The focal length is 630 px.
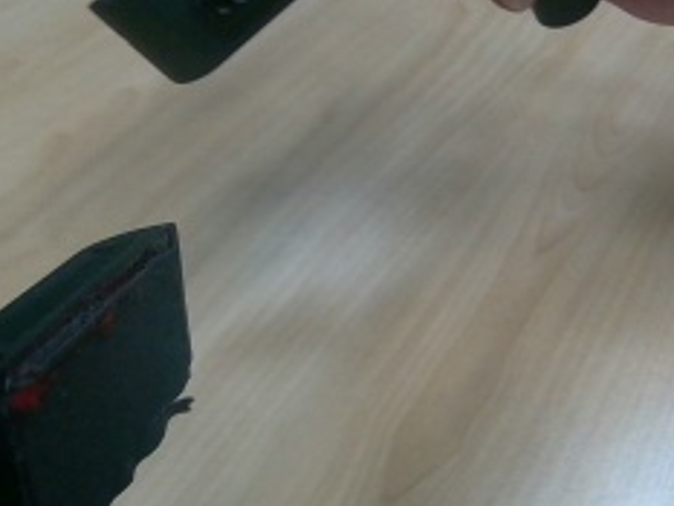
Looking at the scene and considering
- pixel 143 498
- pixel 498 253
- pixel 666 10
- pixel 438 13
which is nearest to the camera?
pixel 666 10

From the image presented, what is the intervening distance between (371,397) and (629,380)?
4.05 inches

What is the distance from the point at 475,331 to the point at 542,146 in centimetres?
11.8

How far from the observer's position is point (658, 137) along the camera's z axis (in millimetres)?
319

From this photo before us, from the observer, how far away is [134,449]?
0.263ft

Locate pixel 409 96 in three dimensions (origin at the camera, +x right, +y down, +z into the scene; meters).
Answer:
(0.040, -0.085, 0.337)

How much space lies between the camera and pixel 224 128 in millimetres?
324

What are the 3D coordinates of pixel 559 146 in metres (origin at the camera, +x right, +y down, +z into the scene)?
(0.117, -0.056, 0.315)

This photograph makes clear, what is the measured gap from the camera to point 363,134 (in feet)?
1.053

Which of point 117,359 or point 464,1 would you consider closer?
point 117,359

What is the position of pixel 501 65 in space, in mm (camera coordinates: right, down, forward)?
(96, -110, 354)

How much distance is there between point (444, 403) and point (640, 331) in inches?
3.62

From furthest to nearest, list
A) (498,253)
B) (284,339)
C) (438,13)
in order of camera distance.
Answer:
(438,13), (498,253), (284,339)

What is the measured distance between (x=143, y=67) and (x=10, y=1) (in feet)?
0.341

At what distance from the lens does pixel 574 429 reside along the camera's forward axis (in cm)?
22.9

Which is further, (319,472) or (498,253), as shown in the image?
(498,253)

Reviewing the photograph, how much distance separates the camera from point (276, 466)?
0.739ft

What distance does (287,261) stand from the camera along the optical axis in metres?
0.276

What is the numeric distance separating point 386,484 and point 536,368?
0.075 metres

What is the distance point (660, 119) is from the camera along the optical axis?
1.071ft

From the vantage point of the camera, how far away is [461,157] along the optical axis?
0.312 meters

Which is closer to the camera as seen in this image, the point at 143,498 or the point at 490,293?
the point at 143,498
